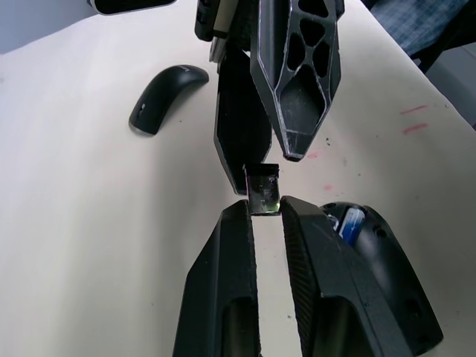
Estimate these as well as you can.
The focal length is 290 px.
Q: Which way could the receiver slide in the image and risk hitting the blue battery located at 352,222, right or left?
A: right
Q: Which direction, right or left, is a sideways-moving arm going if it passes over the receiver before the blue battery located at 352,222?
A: right
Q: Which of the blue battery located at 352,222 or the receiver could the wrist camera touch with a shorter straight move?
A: the receiver
